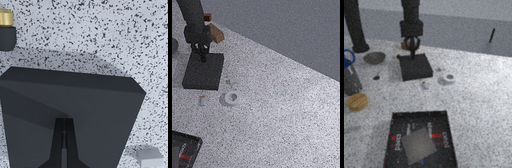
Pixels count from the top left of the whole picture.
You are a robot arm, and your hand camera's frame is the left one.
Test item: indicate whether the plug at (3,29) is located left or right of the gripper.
The plug at (3,29)? left.
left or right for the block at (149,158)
I'm going with right.
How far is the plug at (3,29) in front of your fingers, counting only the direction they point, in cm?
Around 1.8 centimetres to go.
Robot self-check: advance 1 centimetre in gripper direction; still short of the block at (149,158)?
yes
